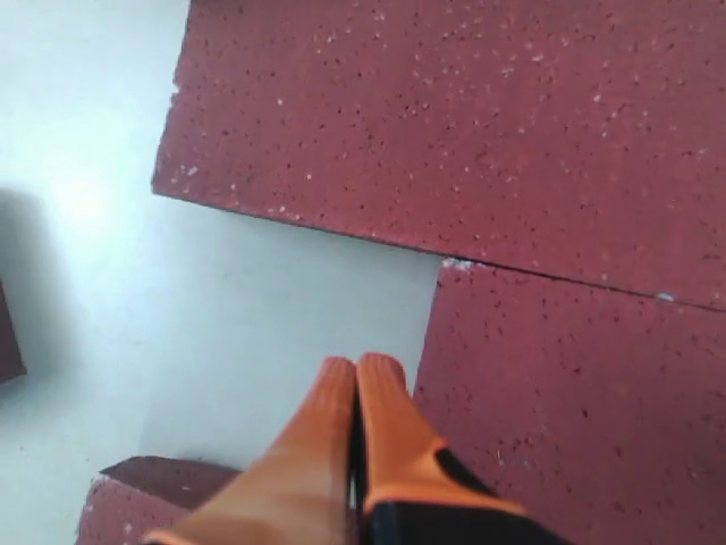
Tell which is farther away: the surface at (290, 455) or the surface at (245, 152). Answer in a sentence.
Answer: My answer is the surface at (245, 152).
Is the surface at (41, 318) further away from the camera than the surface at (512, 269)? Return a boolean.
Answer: true
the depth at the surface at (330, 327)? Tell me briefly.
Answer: About 26.1 centimeters from the camera.
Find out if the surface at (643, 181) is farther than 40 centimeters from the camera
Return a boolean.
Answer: false
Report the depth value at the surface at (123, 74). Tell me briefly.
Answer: Roughly 30.1 centimeters.
